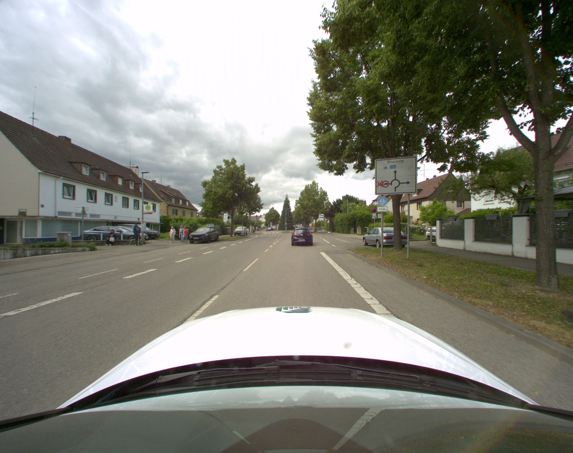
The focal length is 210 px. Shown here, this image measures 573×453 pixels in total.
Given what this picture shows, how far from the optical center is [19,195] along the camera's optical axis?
17.8 m

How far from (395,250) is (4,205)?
2967 centimetres

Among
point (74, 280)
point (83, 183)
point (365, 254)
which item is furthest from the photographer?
point (83, 183)

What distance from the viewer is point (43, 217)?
56.3 ft

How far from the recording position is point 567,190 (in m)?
7.95

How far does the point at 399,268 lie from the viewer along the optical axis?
7115 millimetres

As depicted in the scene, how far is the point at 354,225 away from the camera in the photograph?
36424 millimetres

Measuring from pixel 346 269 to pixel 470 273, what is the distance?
3457 millimetres

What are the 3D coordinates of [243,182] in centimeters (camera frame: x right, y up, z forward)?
(-636, 570, 2870)

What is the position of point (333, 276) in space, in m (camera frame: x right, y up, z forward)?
(1.30, -1.54, 6.55)

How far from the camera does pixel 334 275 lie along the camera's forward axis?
6.69m

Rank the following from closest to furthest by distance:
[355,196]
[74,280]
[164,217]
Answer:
[74,280] < [164,217] < [355,196]

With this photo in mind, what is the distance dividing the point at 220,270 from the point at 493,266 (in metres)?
8.97

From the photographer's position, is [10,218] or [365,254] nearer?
[365,254]

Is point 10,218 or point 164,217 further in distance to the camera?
point 164,217

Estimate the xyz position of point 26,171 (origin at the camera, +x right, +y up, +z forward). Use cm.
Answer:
(-2194, 439, 1780)

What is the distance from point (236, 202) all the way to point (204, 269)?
80.1 feet

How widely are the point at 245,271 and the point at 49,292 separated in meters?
4.87

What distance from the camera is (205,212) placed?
7506 cm

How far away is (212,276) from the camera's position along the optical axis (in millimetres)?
6781

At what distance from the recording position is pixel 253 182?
30.6 metres

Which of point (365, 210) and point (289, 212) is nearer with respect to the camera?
point (365, 210)

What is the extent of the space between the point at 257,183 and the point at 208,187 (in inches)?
279
